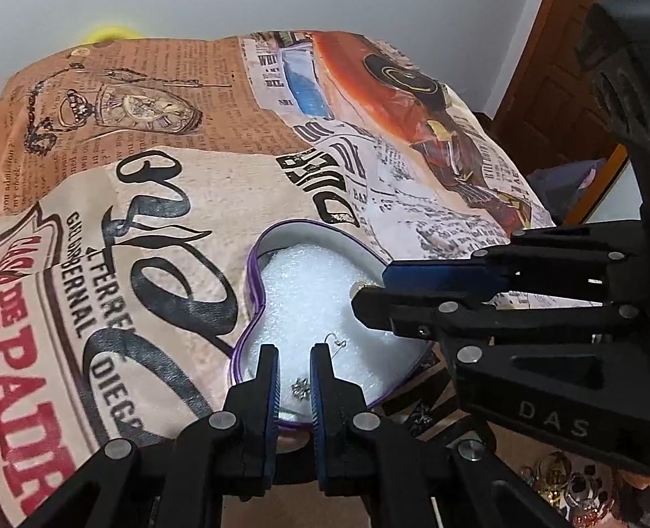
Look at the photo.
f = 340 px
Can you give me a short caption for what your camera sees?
A black gripper reaches toward a small open container with jewelry in it, on fabric printed with newspaper-style text and pictures.
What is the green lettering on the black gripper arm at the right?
The lettering is white, reading "DAS".
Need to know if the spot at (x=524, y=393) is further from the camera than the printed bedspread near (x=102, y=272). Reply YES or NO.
NO
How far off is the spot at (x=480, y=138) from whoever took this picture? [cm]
49.7
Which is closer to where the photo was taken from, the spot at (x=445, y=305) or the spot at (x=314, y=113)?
spot at (x=445, y=305)
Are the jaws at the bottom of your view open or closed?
They are open, with a gap between the two tips.
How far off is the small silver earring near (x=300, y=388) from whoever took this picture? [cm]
14.0
